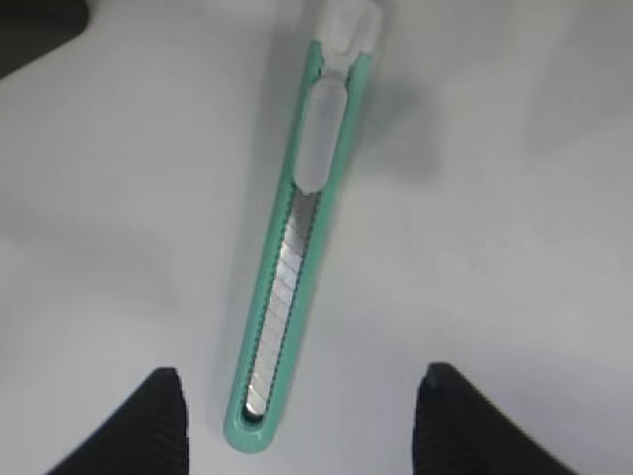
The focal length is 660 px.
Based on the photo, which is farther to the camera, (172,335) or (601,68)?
(172,335)

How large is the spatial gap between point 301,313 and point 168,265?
41 mm

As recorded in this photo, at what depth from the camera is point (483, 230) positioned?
7.05 inches

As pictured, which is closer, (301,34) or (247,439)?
(301,34)

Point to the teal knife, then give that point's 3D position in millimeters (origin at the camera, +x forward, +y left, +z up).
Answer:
(297, 231), at (177, 5, 2)

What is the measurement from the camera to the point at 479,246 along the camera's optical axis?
7.09 inches

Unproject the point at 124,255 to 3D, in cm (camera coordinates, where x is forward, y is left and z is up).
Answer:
(18.8, 5.5, -0.5)

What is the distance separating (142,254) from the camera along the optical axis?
18.8 centimetres

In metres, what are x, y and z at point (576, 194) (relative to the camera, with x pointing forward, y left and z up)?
(0.175, -0.068, 0.011)

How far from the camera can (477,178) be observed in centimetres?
17.6

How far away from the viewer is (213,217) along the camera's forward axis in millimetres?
184

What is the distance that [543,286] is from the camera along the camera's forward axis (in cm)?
18.2

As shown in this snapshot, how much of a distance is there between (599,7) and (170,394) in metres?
0.14

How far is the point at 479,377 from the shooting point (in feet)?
0.62

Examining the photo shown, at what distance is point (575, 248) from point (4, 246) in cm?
15.9

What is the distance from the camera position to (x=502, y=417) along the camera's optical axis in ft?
0.32

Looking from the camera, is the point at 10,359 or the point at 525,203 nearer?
the point at 525,203
